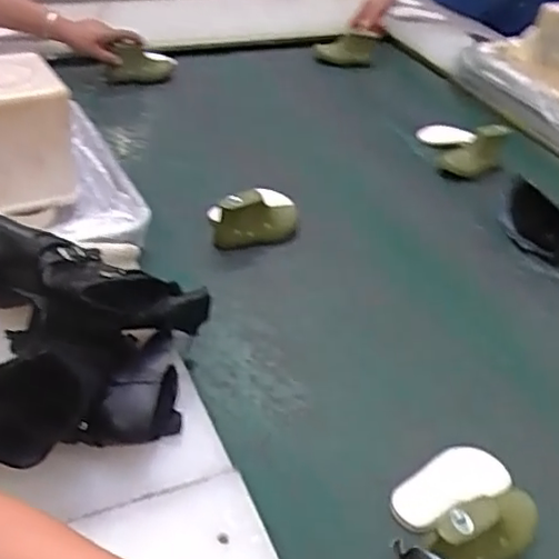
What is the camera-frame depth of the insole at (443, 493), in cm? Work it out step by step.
Opposite edges: (391, 512), (498, 459)
Real span parallel to the image plane: about 11.7 cm
Span in pixels = sqrt((498 - 391)^2 + (512 - 459)^2) = 119 px
Focal length: about 690 px
Depth = focal length * real span / span in pixels = 690 * 11.7 / 119 = 67.8 cm
